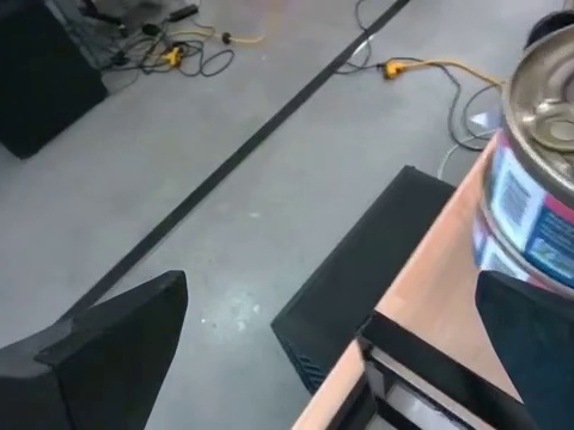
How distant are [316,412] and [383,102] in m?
1.600

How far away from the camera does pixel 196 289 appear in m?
1.368

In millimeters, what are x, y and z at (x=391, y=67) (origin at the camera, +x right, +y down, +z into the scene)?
(486, -684, 1781)

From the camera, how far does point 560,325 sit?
0.247ft

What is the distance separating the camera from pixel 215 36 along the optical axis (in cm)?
234.5

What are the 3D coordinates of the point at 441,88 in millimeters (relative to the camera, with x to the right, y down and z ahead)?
(666, -542, 1644)

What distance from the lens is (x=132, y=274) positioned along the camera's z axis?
1474mm

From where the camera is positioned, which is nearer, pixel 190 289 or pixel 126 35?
pixel 190 289

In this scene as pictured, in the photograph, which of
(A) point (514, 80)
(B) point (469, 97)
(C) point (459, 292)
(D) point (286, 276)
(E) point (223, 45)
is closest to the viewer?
(A) point (514, 80)

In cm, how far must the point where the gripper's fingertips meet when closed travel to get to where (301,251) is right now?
124.9

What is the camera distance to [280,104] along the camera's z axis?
6.042 ft

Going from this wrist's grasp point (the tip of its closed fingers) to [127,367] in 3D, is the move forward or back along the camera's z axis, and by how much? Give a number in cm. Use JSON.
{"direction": "back", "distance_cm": 3.2}

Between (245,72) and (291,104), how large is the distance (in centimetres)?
42.1

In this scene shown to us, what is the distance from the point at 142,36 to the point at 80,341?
292.4 cm

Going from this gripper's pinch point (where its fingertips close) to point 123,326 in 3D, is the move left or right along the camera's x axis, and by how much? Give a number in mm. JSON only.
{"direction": "left", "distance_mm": 45}

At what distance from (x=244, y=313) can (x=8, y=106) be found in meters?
1.666

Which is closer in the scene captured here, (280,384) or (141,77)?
(280,384)

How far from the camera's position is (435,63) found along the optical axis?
1.742m

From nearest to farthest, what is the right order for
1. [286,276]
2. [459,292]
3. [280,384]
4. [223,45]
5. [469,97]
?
[459,292]
[280,384]
[286,276]
[469,97]
[223,45]

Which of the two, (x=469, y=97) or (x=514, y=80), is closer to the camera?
(x=514, y=80)

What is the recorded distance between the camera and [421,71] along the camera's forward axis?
1.741 meters

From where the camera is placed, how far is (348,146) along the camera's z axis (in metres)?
1.587

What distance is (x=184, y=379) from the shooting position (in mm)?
1191

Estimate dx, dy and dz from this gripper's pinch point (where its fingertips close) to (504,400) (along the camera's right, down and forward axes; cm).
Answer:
(5.3, 3.7, 0.6)

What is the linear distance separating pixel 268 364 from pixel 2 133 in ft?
5.960

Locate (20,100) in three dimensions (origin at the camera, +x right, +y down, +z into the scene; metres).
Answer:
(-1.343, -0.577, 1.986)

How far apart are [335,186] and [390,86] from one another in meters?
0.599
